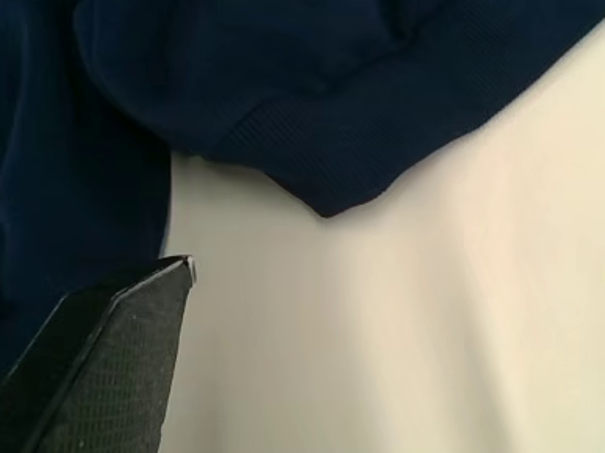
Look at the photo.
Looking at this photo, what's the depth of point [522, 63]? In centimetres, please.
20.3 cm from the camera.

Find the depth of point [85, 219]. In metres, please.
0.186 m or so.

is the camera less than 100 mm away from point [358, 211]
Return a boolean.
false

